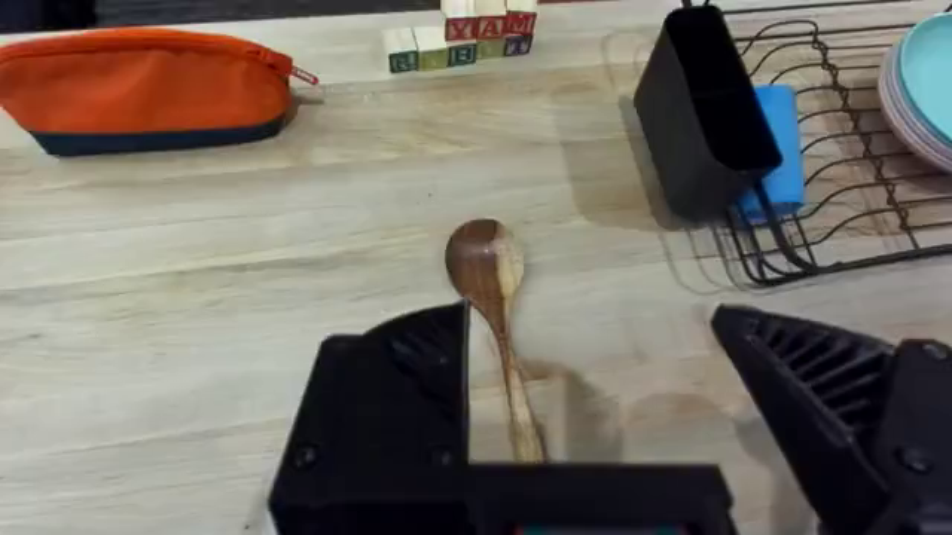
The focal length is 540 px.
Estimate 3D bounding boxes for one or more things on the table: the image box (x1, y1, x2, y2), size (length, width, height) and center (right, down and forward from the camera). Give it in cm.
- wooden spoon: [445, 220, 544, 462]; [20.4, 6.4, 2.1]; [2.6, 5.7, 46.0] cm

